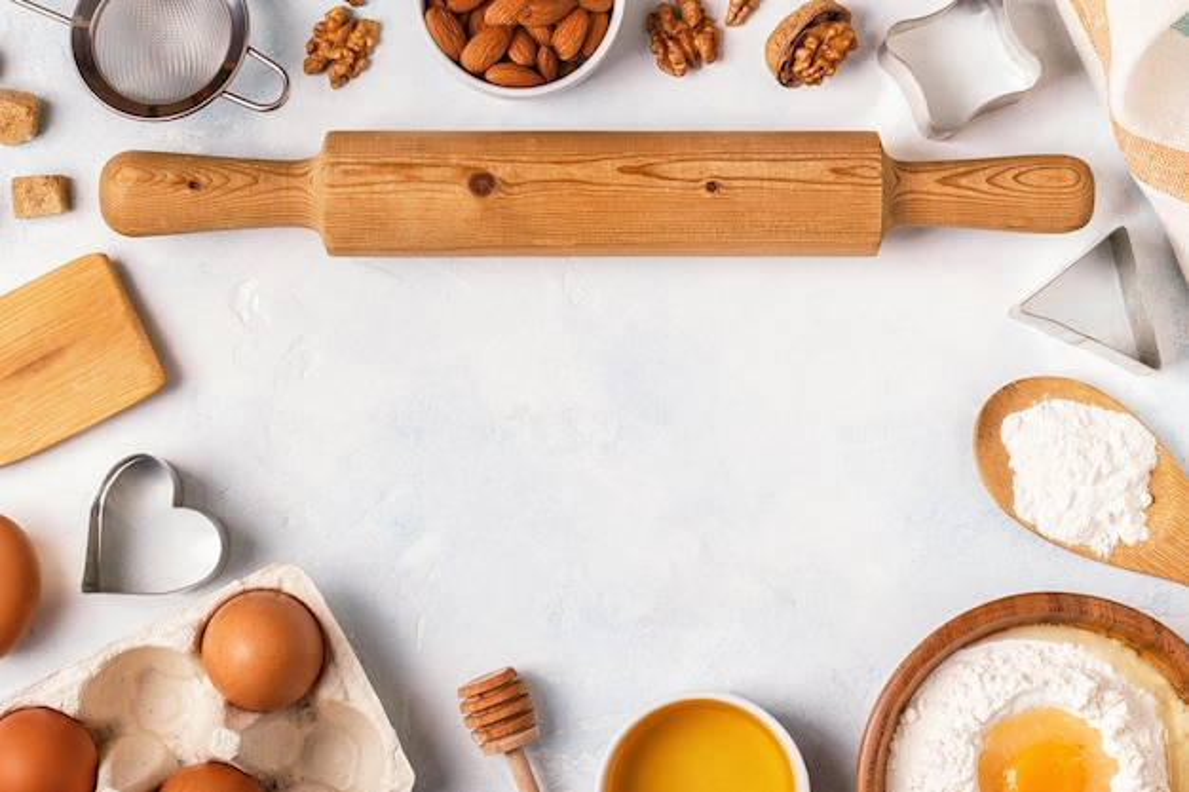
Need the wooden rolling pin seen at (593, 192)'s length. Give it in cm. 37.7 centimeters
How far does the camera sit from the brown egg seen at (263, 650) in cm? 72.9 centimeters
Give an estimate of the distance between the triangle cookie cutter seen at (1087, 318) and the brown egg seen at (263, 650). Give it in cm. 34.7 centimeters
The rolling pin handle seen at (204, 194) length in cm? 8.2 centimeters
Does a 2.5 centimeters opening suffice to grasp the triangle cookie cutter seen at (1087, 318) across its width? No
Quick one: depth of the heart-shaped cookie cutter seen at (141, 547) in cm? 78.4 centimeters
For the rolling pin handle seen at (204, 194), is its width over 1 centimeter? Yes
